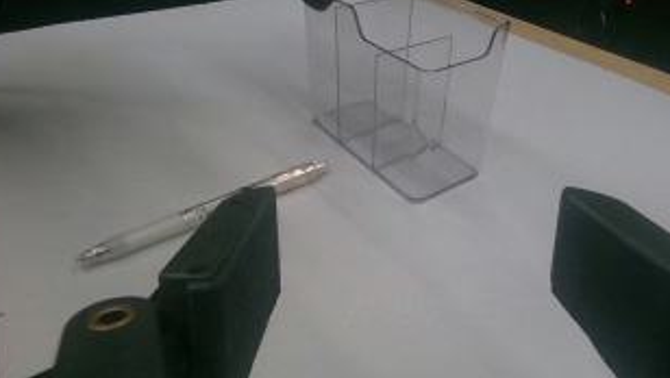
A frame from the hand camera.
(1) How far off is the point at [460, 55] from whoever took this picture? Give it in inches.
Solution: 11.2 in.
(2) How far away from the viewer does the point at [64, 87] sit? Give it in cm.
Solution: 41.3 cm.
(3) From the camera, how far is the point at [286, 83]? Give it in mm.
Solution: 420 mm.
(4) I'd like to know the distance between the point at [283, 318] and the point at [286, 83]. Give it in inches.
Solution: 9.9 in.
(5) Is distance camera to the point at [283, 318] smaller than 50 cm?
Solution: Yes.
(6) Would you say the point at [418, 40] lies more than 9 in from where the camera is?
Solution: Yes.
